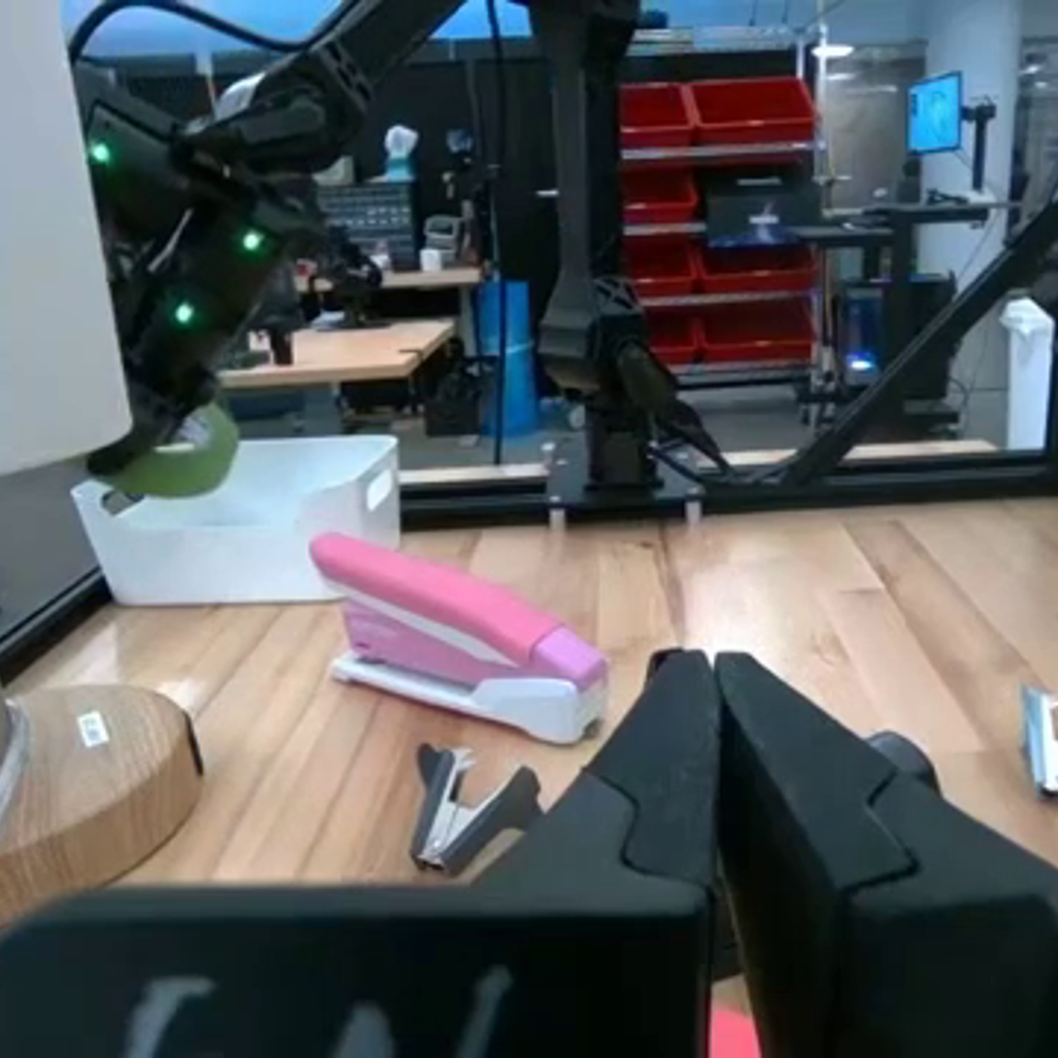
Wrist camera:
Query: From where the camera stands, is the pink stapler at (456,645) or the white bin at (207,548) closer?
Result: pink stapler
